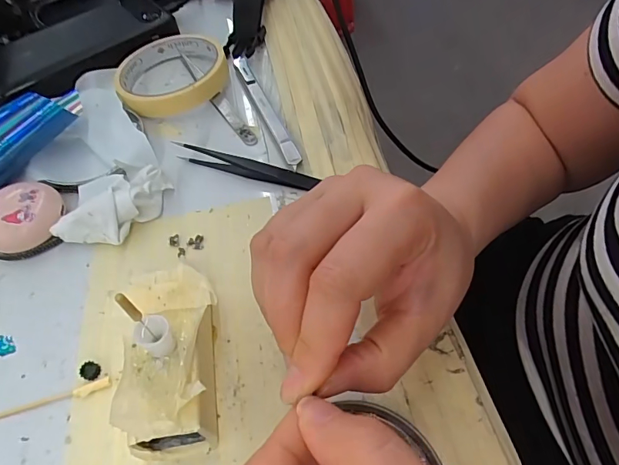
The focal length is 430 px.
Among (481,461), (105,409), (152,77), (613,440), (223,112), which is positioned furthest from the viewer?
(152,77)

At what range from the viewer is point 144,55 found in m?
0.367

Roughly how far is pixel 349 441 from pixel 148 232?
7.77 inches

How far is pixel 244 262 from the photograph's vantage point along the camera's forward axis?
0.258 m

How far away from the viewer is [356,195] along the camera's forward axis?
16.2 cm

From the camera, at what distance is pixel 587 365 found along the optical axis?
0.904ft

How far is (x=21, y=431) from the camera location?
0.209 m

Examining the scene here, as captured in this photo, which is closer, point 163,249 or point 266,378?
point 266,378

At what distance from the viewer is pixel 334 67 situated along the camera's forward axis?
1.146ft

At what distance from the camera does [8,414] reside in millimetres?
213

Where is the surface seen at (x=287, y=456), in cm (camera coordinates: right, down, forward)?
(-0.7, 6.8, 13.2)

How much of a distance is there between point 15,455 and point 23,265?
10.9 cm

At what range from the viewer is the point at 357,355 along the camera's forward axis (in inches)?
6.07

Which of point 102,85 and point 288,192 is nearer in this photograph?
point 288,192

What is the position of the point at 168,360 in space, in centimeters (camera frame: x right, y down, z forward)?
(-6.2, 5.6, 19.0)

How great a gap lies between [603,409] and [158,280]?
0.272 meters

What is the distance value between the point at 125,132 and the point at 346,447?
0.902ft

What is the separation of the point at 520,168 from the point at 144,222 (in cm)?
24.4

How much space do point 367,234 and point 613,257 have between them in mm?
146

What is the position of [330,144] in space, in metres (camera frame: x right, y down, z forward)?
(0.015, -0.062, 0.305)

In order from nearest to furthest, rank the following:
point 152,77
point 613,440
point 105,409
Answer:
point 105,409, point 613,440, point 152,77

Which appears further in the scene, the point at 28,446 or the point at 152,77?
the point at 152,77

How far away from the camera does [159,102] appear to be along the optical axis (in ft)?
1.058
